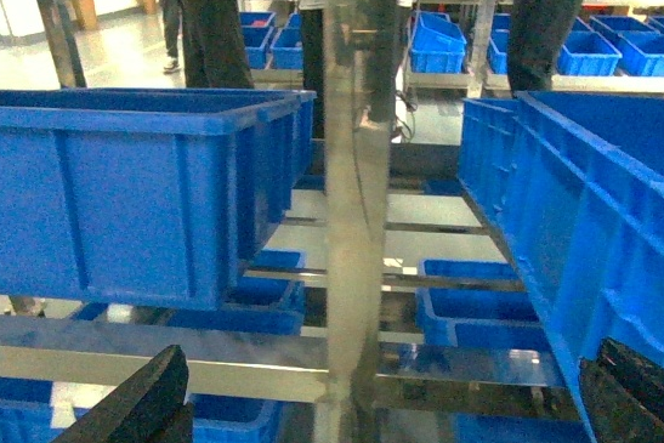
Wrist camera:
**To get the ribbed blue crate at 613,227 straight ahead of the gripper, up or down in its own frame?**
You'd move down.

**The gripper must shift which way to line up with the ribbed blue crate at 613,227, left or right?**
Confirmed: right.

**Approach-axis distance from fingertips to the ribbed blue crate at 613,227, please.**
Roughly 7.8 inches.

